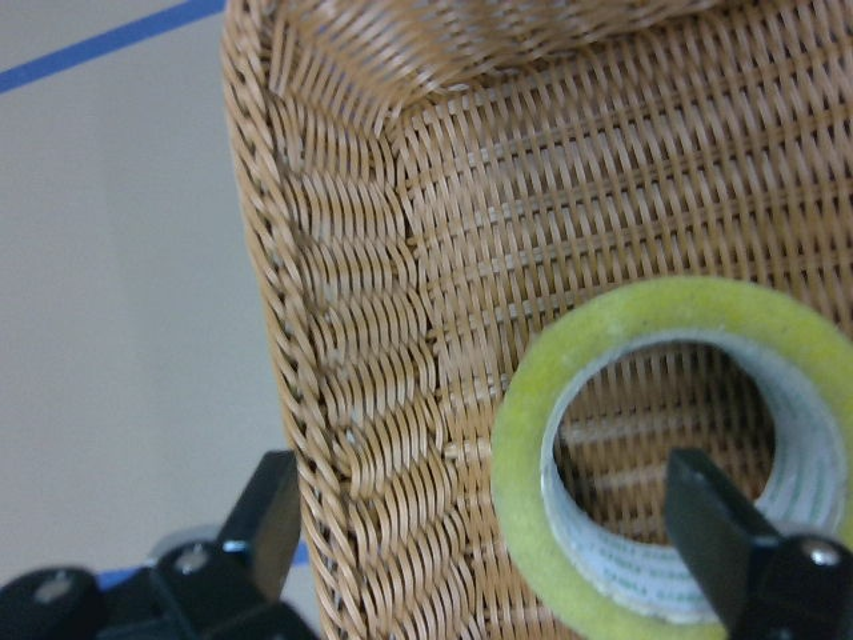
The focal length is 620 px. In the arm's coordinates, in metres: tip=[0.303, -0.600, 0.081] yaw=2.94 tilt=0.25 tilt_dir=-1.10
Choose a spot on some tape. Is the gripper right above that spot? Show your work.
Tape: pixel (615, 587)
Where the gripper would land: (491, 450)
Error right in the picture ≈ 0.035 m
Error up in the picture ≈ -0.040 m
Picture right, in the arm's axes = (cos(yaw), sin(yaw)) = (cos(2.94), sin(2.94)) = (-0.980, 0.200)
Picture up, in the arm's axes = (-sin(yaw), cos(yaw)) = (-0.200, -0.980)
Move = error right · picture right + error up · picture up = 0.035 · (-0.980, 0.200) + (-0.040) · (-0.200, -0.980) = (-0.026, 0.046) m
Target = tip + move = (0.303, -0.600) + (-0.026, 0.046) = (0.277, -0.554) m
Length of the move = √((-0.026)² + 0.046²) = 0.053 m
Lined up (within 0.02 m)? 0.053 ≥ 0.02, so no
